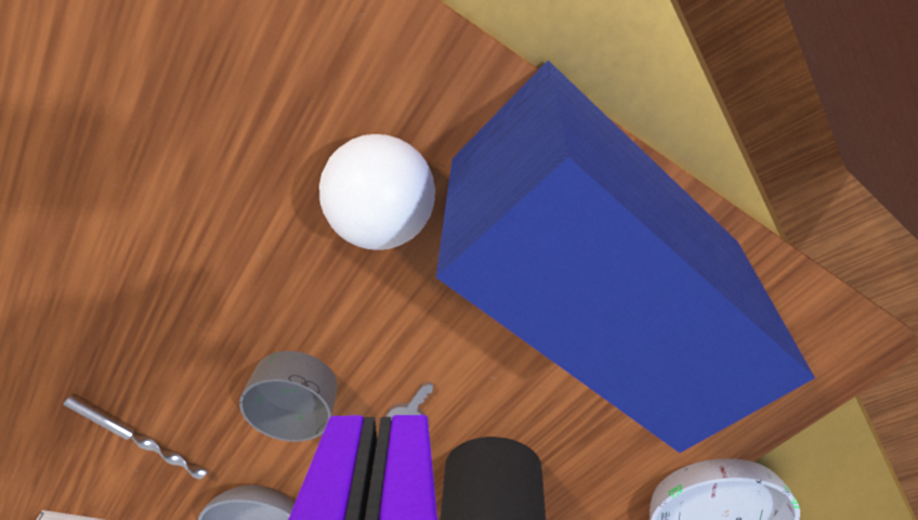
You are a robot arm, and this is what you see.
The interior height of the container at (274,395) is 16 mm.
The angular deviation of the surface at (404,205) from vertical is 52°.
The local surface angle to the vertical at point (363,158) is 27°.
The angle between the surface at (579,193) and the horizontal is 0°.
